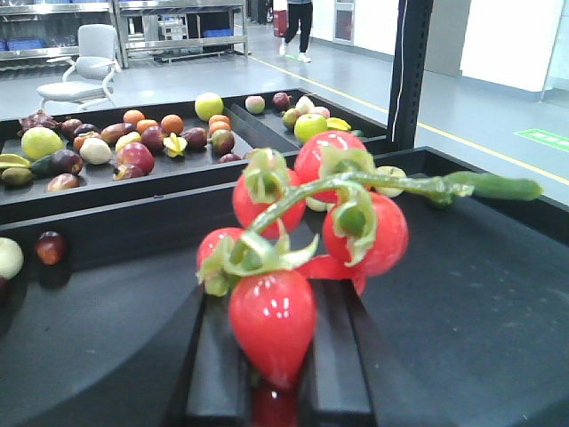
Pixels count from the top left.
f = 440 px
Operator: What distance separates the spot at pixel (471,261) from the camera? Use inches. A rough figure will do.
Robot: 34 inches
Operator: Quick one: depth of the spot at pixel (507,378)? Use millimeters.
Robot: 609 millimeters
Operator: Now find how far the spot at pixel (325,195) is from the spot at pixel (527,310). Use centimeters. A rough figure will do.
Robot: 76 centimeters
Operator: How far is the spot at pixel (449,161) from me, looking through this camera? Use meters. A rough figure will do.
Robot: 1.16 meters
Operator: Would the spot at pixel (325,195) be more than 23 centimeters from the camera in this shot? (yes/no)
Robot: no
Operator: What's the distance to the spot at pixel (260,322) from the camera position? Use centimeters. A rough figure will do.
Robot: 9 centimeters
